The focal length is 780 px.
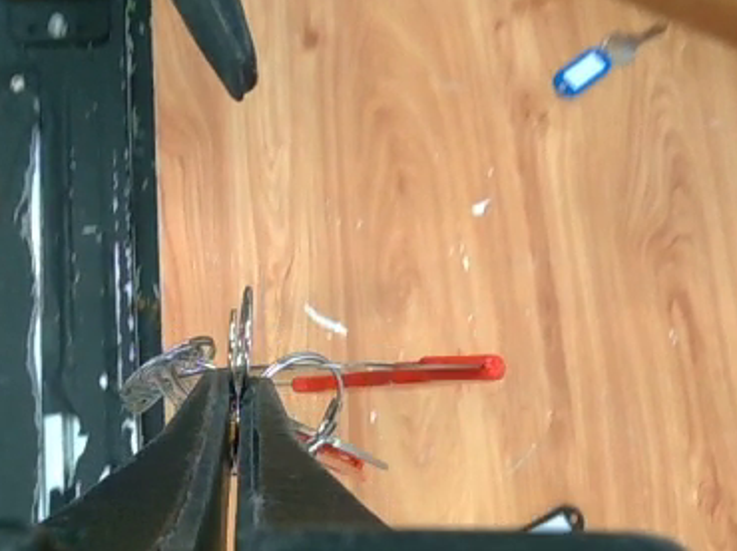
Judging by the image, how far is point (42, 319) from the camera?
49.5cm

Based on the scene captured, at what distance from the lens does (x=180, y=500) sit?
0.275 feet

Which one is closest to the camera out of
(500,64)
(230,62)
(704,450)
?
(230,62)

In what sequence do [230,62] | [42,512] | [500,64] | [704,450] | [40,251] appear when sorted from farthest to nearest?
[500,64]
[704,450]
[40,251]
[42,512]
[230,62]

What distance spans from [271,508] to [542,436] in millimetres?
476

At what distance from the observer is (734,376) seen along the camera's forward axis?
22.28 inches

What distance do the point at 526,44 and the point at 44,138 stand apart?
14.11 inches

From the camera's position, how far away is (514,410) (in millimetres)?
536

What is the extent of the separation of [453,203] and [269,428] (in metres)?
0.461

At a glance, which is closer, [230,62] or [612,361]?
[230,62]

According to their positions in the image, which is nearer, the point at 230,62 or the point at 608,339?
the point at 230,62

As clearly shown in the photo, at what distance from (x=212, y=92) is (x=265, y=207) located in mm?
95

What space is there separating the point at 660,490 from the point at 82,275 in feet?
1.360

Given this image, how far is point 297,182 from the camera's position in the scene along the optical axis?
1.792 feet

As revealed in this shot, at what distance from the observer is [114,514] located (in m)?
0.078

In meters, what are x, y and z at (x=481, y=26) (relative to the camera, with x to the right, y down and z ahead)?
(0.082, -0.185, 0.595)

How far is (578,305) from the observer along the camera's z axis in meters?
0.559

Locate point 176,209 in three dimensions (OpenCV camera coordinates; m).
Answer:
(-0.134, -0.046, 0.528)

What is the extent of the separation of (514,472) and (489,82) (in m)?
0.279

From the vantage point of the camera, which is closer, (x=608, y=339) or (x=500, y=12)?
(x=608, y=339)

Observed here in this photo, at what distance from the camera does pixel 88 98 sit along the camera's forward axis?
534mm

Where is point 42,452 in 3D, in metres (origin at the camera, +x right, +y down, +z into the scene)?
(-0.211, 0.115, 0.478)

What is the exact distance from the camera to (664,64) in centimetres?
61.1
